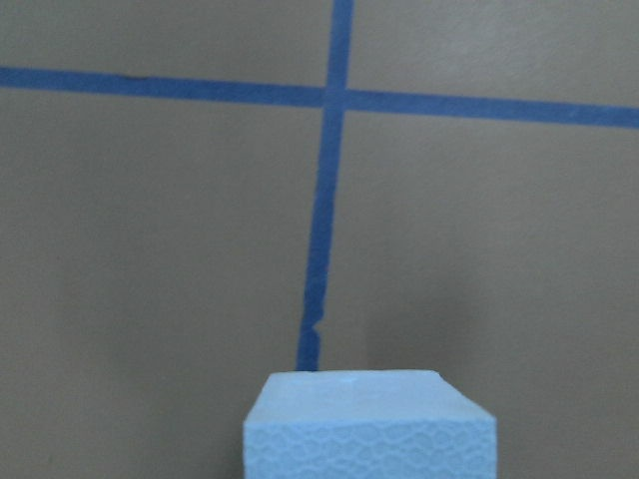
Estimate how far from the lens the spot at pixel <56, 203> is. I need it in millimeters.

The spot at pixel <56, 203> sits about 209 mm away.

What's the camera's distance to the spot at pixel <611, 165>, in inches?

Approximately 8.3 in.

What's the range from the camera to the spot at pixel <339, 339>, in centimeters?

The depth is 20.3 cm.

